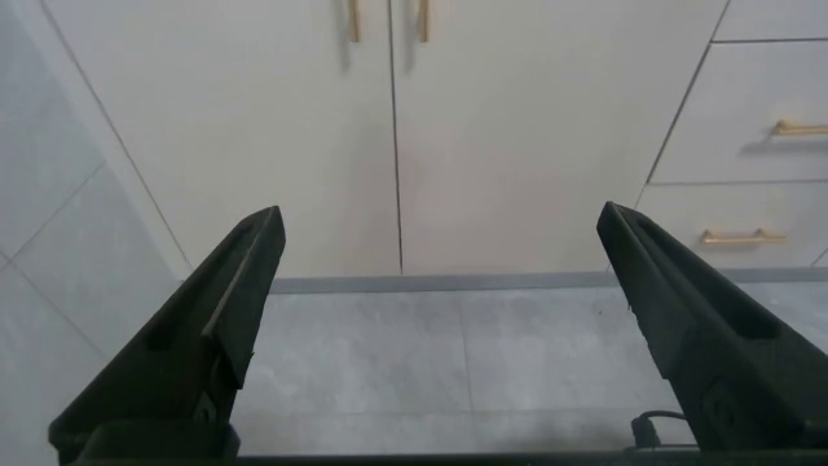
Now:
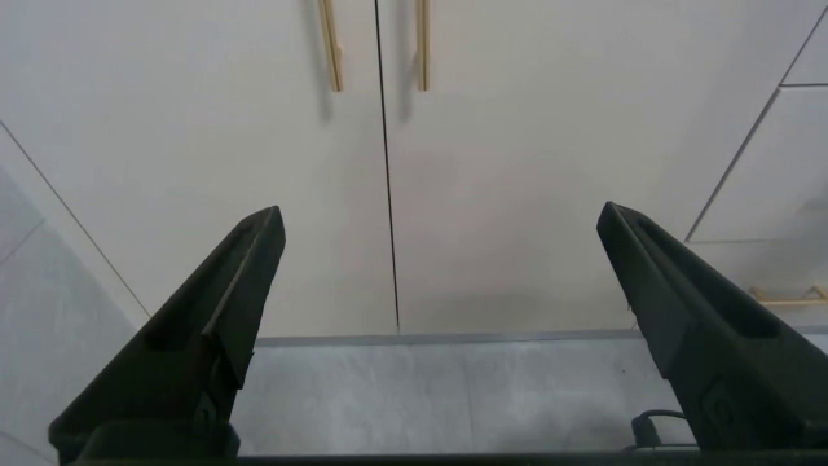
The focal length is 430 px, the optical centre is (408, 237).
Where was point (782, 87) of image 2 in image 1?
[712, 43]
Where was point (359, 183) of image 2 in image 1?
[370, 126]
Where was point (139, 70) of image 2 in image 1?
[198, 24]
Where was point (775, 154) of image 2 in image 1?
[714, 103]
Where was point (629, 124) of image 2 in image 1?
[592, 75]
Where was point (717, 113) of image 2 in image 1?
[663, 65]
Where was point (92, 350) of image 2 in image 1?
[138, 279]
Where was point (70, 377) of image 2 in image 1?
[122, 298]
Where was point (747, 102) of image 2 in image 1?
[686, 56]
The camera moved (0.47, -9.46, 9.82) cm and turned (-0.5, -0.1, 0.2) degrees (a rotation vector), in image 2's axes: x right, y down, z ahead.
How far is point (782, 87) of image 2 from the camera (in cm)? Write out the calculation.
In image 1: (712, 43)
Lens distortion: small
Corrected for the turn = (712, 43) rotated by (0.5, 0.1, -0.2) degrees = (714, 37)
Disparity in x = 714 - 782 = -68 px
Pixels from centre = 714 - 408 = 306 px
Depth = (focal length * move right - pixels from centre * move ahead) / disparity = (430 * 0.47 - 306 * 9.82) / (-68) = (202.1 - 3004.92) / (-68) = -2802.82 / (-68) = 41.2 cm
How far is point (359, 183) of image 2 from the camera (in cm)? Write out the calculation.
In image 1: (370, 126)
Lens distortion: small
Corrected for the turn = (370, 126) rotated by (0.5, 0.1, -0.2) degrees = (370, 122)
Disparity in y = 122 - 183 = -61 px
Pixels from centre = 122 - 237 = -115 px
Depth = (focal length * move down - pixels from centre * move ahead) / disparity = (430 * (-9.46) - (-115) * 9.82) / (-61) = (-4067.8 - (-1129.3)) / (-61) = -2938.5 / (-61) = 48.2 cm
